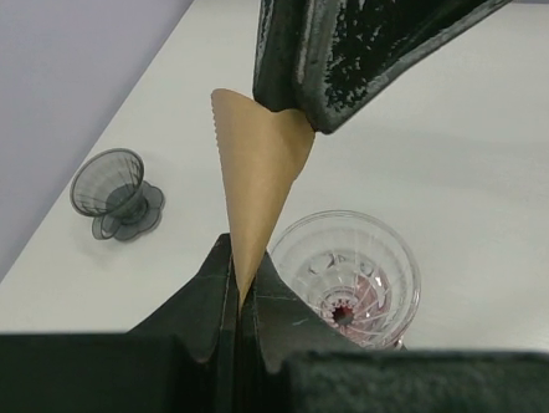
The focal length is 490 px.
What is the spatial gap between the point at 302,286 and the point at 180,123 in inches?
18.04

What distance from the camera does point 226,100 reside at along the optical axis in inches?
4.41

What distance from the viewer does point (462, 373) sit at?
3.4cm

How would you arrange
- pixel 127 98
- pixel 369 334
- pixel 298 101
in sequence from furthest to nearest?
pixel 127 98, pixel 369 334, pixel 298 101

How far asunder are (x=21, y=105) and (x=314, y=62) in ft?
2.186

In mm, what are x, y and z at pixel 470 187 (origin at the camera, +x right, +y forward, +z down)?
(226, 580, -23)

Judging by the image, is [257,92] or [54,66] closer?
[257,92]

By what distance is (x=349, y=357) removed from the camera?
3.4cm

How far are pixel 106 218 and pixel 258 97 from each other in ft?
1.892

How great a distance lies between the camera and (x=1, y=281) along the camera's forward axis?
2.206ft

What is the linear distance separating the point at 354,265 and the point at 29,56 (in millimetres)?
544

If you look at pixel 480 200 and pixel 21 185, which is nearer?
pixel 480 200

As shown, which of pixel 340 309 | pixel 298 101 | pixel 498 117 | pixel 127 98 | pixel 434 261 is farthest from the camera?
pixel 127 98

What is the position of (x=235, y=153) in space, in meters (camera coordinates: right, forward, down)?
(-0.009, 0.108, -0.012)

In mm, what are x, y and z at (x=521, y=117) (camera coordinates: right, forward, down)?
(302, 614, -110)

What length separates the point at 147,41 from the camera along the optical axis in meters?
0.846

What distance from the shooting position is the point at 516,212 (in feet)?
1.811

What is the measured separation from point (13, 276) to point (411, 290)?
1.912 ft

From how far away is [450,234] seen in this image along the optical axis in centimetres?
55.6

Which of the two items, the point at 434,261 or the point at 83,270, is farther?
the point at 83,270

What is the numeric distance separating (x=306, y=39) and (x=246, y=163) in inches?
1.14

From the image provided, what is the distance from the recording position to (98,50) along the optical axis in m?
0.749

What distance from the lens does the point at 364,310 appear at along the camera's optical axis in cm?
37.9
